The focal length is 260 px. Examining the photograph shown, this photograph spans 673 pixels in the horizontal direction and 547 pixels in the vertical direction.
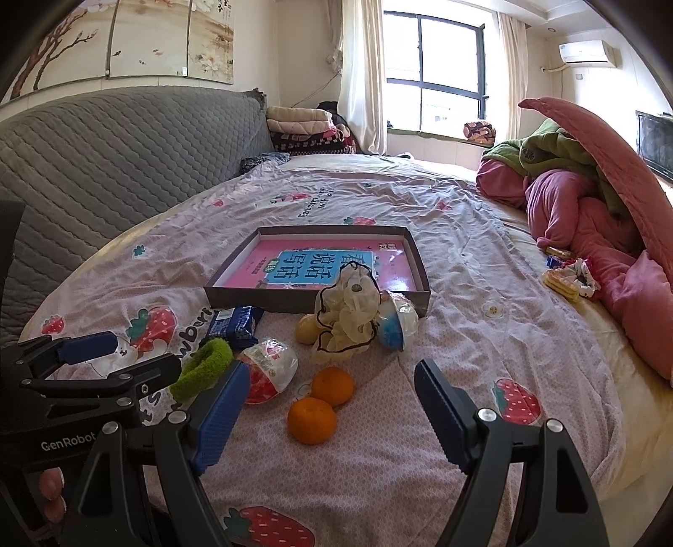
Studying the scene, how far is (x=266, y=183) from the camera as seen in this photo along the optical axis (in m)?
0.90

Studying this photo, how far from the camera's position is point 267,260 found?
447mm

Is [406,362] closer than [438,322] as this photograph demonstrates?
Yes

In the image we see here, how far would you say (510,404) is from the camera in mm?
199

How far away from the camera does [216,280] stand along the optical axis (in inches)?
14.26

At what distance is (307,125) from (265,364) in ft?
6.59

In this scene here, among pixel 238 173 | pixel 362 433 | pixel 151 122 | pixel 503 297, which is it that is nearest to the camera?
pixel 362 433

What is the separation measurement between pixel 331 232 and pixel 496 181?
0.76 m

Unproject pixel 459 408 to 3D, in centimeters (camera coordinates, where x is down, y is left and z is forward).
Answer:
(3.8, -4.2, 7.4)

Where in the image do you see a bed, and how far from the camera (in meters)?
[484, 295], 0.346 meters

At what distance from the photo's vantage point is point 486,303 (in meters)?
0.33

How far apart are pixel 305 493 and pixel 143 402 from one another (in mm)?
193

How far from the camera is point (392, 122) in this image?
2.72 meters

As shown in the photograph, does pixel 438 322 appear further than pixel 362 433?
Yes

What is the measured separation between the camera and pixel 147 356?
0.845 ft

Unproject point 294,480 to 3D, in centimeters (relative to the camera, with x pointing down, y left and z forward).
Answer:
(14.3, 3.0, 16.0)

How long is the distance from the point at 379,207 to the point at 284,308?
1.517 feet

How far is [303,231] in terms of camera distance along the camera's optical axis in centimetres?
50.6
